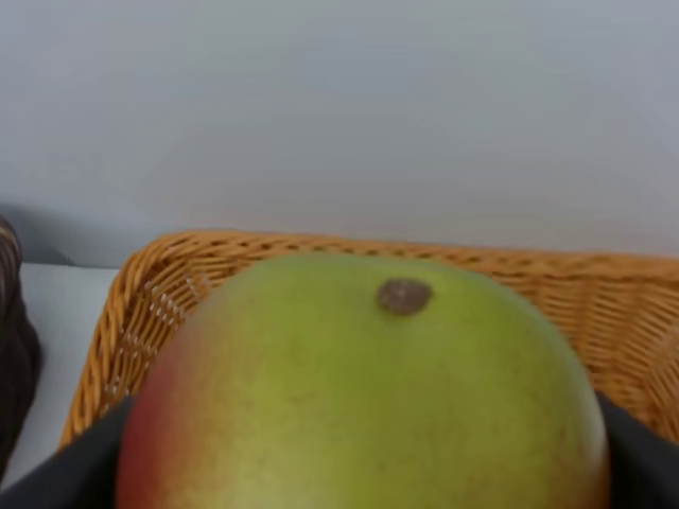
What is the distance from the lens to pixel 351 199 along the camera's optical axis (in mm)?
369

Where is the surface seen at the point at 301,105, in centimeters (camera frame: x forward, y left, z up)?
(31.6, 1.8, 7.6)

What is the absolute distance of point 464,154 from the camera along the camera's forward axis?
0.334 meters

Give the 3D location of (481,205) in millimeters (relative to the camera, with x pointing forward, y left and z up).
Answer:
(365, -81, 31)

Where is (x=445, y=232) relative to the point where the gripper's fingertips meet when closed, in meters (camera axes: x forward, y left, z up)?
(0.268, -0.060, 0.046)

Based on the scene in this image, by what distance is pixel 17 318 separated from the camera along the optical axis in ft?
1.077

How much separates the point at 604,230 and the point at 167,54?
257mm

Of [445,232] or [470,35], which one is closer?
[470,35]

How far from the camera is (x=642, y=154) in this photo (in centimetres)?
32.4

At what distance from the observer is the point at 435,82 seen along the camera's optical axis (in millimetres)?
298

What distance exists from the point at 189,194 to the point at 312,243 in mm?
92

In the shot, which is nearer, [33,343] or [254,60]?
[254,60]

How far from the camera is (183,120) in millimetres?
328

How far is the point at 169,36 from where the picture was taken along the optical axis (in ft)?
0.941

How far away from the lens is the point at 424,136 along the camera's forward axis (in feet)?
1.068

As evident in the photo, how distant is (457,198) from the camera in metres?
0.362

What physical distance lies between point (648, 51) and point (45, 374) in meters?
0.356

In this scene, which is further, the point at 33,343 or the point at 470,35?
the point at 33,343

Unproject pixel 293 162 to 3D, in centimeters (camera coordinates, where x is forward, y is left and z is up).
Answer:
(34.8, 2.5, 5.2)

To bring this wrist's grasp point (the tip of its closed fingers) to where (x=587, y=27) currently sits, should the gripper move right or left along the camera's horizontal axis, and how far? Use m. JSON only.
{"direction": "right", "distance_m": 0.099}

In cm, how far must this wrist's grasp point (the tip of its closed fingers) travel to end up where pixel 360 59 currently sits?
20.9

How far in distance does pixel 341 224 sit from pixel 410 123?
0.290ft

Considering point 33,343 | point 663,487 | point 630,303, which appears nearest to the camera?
point 663,487

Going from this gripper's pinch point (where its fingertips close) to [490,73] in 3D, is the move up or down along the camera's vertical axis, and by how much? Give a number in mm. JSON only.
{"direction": "up", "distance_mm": 114}

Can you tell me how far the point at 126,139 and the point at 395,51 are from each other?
0.503 feet

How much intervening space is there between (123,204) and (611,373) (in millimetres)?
295

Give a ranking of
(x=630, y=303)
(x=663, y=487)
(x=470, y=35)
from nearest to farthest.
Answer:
(x=663, y=487) < (x=470, y=35) < (x=630, y=303)
